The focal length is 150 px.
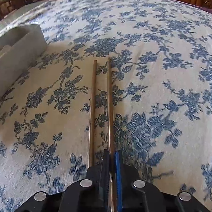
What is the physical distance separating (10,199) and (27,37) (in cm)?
23.5

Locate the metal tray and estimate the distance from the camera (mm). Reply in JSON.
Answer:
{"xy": [18, 48], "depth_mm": 194}

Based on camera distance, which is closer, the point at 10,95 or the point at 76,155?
the point at 76,155

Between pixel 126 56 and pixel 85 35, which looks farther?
pixel 85 35

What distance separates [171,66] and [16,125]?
0.23 metres

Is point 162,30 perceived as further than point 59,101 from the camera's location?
Yes

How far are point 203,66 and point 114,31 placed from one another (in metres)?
0.18

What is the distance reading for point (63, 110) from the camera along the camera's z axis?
165 millimetres

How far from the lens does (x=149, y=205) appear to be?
5.5 cm

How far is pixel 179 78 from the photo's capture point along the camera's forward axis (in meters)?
0.18

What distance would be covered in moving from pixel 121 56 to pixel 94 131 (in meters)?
0.13

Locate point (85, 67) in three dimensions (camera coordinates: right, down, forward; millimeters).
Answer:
(-30, -55, 204)

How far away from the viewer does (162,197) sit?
6.0cm

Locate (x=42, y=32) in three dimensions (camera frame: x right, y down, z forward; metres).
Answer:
(-0.119, -0.138, 0.229)

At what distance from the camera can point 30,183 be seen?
0.12 metres

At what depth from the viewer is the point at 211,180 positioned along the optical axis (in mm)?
100

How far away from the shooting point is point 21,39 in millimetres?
193

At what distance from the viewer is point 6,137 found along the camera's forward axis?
152mm
